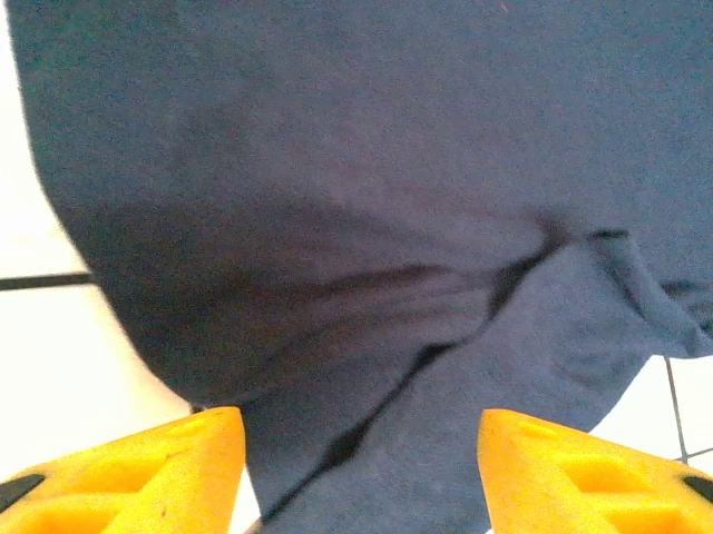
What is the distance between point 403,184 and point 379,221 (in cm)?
1.8

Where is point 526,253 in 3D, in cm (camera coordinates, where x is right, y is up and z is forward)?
(6.9, 0.7, 17.7)

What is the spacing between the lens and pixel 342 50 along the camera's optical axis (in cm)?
16.2

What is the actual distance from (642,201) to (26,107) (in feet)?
0.792

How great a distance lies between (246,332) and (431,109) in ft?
0.359

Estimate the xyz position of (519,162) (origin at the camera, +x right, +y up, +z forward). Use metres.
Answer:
(0.069, 0.044, 0.182)

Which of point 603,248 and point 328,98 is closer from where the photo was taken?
point 328,98

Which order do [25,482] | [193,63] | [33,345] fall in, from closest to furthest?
[25,482] → [33,345] → [193,63]

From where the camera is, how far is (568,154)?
0.628ft

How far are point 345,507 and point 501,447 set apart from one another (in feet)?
0.270

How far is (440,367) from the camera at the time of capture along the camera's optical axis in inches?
6.26

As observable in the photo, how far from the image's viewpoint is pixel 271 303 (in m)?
0.140

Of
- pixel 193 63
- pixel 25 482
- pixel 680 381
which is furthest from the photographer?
pixel 680 381

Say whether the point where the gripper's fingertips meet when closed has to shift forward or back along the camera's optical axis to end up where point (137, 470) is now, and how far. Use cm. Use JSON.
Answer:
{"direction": "back", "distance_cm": 2.2}

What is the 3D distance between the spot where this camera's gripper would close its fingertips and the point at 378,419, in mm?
56

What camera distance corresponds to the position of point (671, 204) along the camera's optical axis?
0.208 metres

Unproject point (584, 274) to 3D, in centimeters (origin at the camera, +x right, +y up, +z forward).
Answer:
(9.6, -0.2, 18.4)

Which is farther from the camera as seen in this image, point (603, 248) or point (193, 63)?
point (603, 248)

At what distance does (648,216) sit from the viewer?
202 millimetres

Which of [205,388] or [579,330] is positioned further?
[579,330]

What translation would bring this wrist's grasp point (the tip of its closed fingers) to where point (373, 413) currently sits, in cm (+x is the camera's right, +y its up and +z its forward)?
(0.5, -1.4, 5.4)

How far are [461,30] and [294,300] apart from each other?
13.2 centimetres

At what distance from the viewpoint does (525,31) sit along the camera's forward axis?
0.192 m

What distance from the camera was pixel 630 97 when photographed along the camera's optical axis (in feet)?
0.684

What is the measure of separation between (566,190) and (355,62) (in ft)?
0.340

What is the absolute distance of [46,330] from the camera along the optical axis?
122mm

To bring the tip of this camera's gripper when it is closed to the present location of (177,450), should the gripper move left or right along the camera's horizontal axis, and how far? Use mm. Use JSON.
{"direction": "left", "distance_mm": 30}
